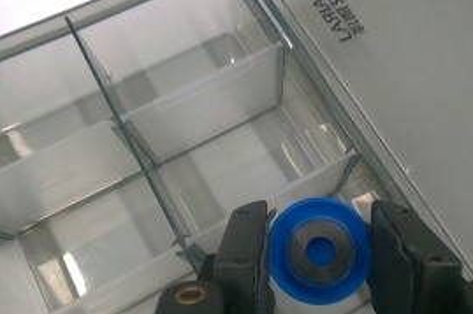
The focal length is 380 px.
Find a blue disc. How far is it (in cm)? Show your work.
Pixel: (319, 220)
Edges: (320, 199), (320, 304)
Size in the image = 304 − 199 = 105 px
Real size ≈ 2.5 cm
Distance from the camera = focal length × real size ÷ size in the image = 380 × 2.5 ÷ 105 = 9.0 cm
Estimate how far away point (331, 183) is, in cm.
14.5
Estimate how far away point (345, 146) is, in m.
0.171
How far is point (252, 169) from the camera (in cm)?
16.7
